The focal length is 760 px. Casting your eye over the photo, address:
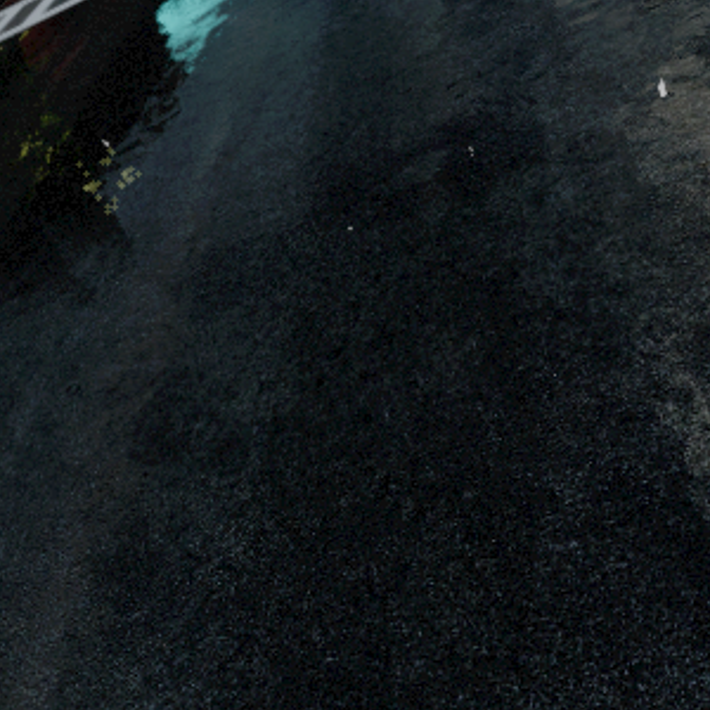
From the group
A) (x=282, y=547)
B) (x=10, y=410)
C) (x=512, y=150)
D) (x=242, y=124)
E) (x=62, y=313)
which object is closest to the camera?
(x=282, y=547)

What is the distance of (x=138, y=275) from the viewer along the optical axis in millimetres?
6056

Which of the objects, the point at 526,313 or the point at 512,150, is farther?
the point at 512,150

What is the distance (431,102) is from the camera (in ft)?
19.4

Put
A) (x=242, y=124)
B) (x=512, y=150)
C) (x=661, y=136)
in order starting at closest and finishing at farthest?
(x=661, y=136), (x=512, y=150), (x=242, y=124)

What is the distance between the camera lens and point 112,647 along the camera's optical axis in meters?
3.92

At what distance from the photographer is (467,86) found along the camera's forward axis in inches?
231

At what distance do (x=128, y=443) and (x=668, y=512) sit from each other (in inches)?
120

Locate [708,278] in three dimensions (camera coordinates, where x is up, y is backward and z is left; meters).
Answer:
(0.41, -3.85, -1.71)

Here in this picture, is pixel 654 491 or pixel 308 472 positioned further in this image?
pixel 308 472

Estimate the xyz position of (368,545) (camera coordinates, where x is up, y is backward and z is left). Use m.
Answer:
(-0.83, -3.70, -0.04)

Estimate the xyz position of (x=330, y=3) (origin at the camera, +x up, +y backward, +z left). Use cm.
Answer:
(410, -826, 28)

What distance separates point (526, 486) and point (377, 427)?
2.78 ft

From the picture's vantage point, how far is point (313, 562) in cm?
376

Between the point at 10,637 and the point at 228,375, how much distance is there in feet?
5.91

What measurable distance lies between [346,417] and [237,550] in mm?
860

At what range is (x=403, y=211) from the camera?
5.16 meters

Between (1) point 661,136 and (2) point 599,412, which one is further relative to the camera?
(1) point 661,136

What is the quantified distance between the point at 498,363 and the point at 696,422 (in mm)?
953

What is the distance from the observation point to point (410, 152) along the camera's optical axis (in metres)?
5.59

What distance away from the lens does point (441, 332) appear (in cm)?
433

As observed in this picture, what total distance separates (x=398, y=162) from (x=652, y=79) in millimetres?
1794

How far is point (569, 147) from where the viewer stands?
4.88 meters
